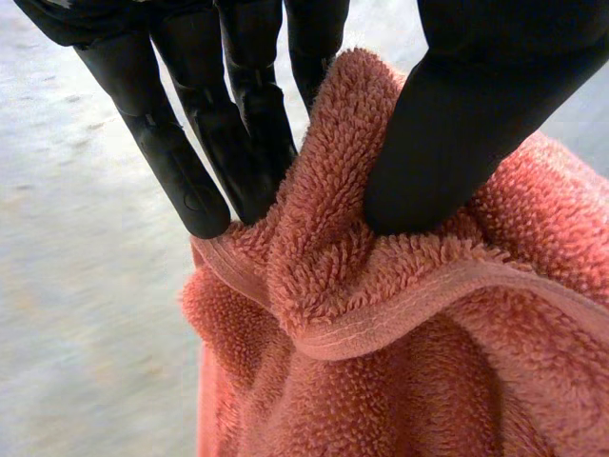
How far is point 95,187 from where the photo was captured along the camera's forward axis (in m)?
0.583

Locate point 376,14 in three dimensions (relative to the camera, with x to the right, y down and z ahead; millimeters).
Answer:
(161, -493, 843)

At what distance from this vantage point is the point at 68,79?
2.078 feet

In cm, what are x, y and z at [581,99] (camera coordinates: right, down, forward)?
(67.0, -32.1, 89.7)

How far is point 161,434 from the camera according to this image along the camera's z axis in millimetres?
496

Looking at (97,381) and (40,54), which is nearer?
(97,381)

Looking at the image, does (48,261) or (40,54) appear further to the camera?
(40,54)

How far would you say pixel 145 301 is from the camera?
0.545 meters

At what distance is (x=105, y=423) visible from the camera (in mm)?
487

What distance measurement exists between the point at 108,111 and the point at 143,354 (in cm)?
40.6

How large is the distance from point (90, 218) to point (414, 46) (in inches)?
29.50

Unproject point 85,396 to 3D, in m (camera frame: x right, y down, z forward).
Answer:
(-0.293, 0.219, 0.492)

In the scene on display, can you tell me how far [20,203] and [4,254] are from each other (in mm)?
80

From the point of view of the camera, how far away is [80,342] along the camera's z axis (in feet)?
1.676

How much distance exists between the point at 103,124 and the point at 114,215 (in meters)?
0.167

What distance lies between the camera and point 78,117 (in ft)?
2.018

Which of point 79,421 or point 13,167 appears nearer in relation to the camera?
point 79,421

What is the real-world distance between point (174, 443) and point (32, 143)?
0.503 metres

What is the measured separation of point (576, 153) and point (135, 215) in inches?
36.30

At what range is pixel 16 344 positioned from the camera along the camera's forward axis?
19.48 inches

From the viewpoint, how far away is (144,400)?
0.505 metres
